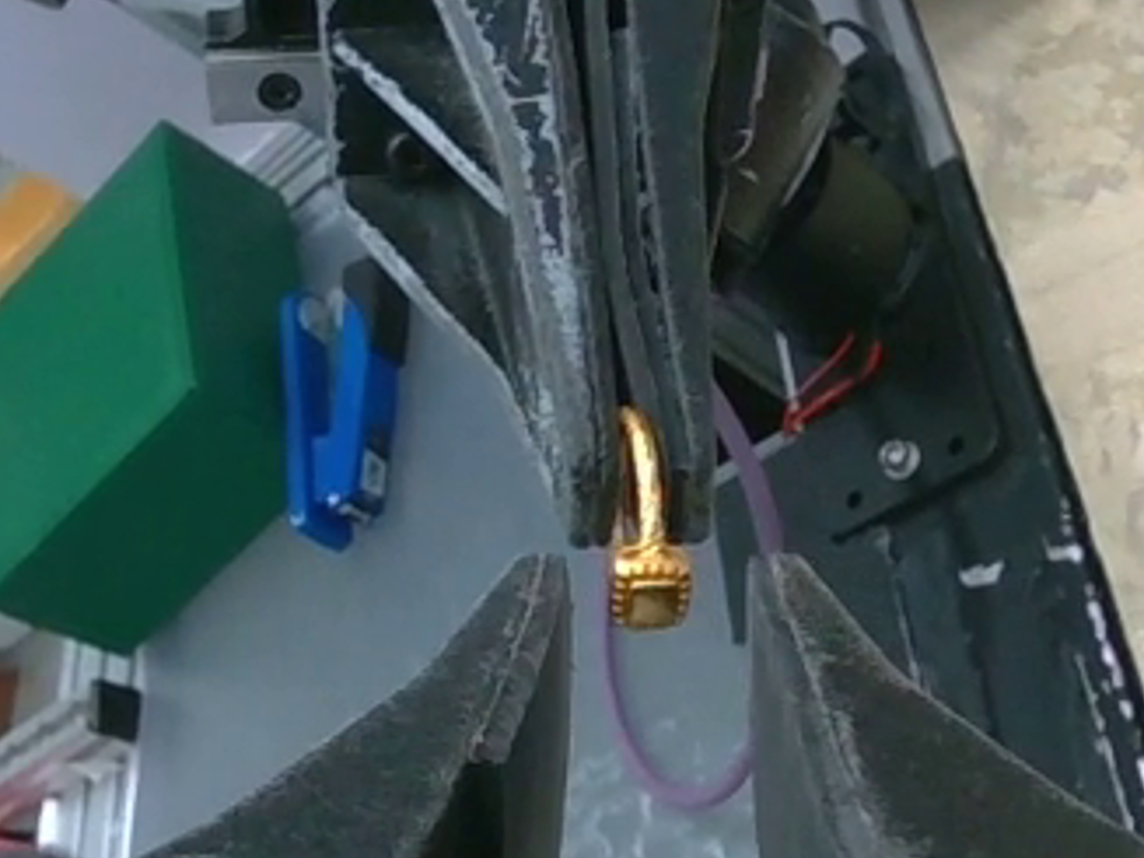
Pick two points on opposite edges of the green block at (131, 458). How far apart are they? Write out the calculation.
Actual size ≈ 27.6 cm
Edges: (121, 650), (149, 143)
Size in the image = √((149 − 121)² + (650 − 143)²) = 508 px
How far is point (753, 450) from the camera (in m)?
0.554
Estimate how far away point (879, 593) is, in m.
0.496
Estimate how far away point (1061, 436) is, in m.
0.480
